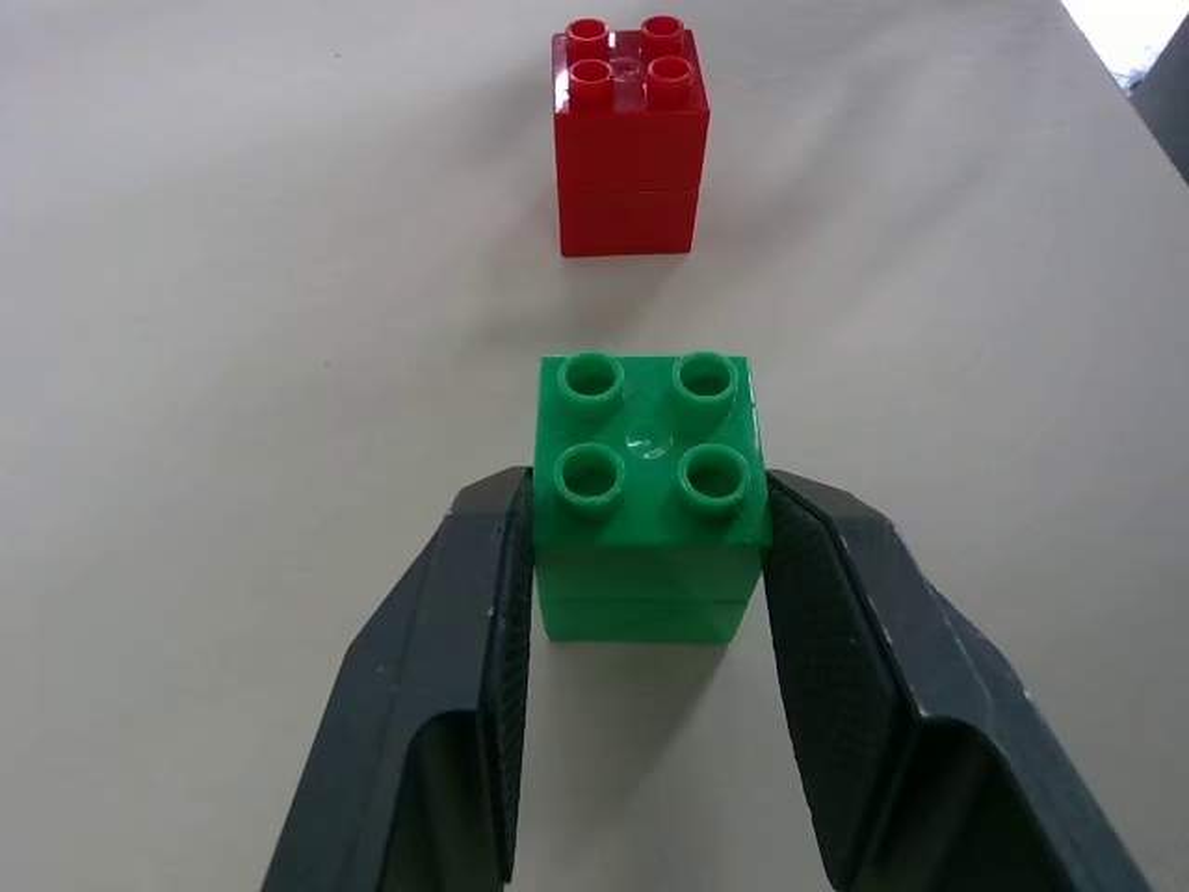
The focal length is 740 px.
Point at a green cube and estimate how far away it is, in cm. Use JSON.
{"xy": [651, 487], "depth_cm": 8.9}
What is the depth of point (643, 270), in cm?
16.7
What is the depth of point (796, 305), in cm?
15.7
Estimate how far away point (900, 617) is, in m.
0.063
